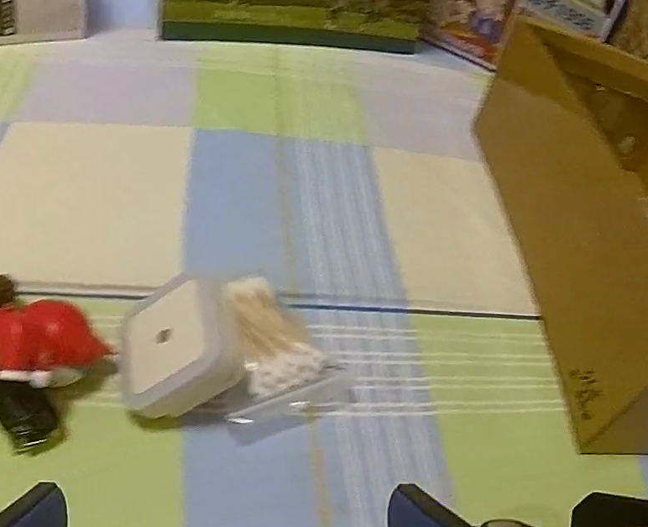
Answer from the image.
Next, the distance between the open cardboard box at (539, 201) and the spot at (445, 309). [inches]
around 4.6 inches
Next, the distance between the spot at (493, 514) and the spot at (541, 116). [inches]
around 11.4 inches
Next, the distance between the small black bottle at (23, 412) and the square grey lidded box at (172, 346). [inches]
around 3.1 inches
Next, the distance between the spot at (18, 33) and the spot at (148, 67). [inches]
around 5.2 inches
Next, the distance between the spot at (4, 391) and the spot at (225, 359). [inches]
around 4.4 inches
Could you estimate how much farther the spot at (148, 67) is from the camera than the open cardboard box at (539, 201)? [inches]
around 3.1 inches
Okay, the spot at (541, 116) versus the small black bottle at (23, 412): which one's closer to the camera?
the small black bottle at (23, 412)
